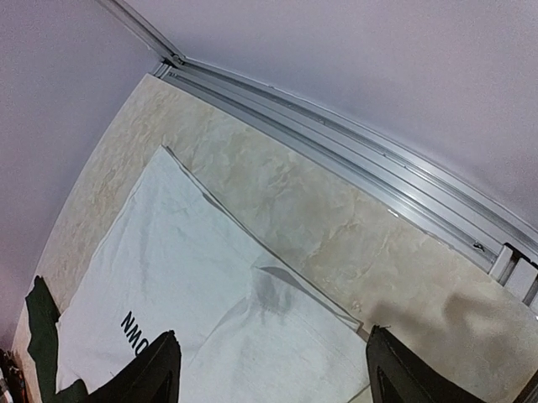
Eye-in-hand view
Input: Could you tell me how far to the left or right the white cloth at x=174, y=264 is from the fingers? (Unit: metres)
Output: Left: 0.106 meters
Input: How far is the white cloth at x=174, y=264 beyond where the jaws currently end, along the gripper axis? (Unit: metres)
Output: Roughly 0.180 meters
